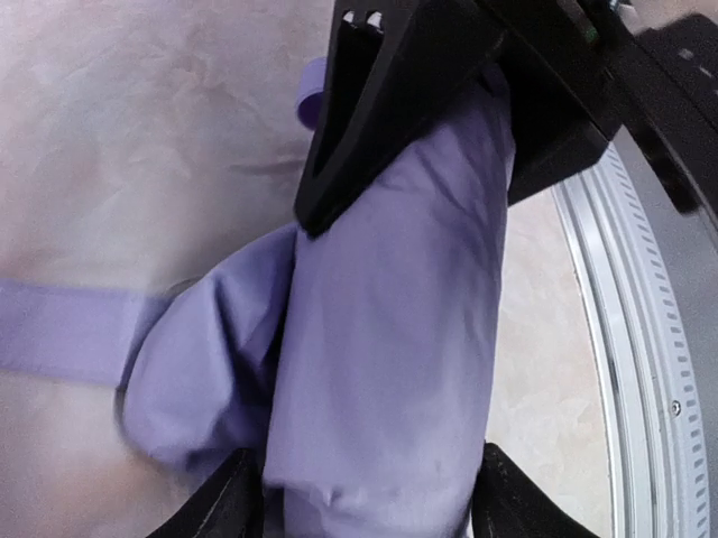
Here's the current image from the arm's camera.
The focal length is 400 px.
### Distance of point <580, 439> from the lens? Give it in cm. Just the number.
15.1

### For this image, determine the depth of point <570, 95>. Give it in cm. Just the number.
8.8

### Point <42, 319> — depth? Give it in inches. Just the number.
3.9

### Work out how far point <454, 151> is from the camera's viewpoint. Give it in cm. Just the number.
8.4

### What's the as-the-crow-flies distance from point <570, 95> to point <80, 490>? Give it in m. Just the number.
0.175

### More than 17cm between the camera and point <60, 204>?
no

